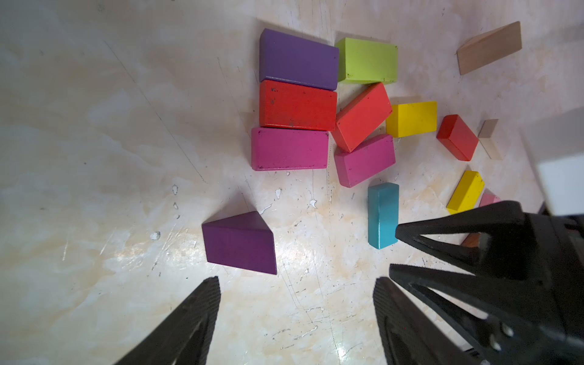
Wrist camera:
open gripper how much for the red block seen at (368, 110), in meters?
Best guess: 0.033 m.
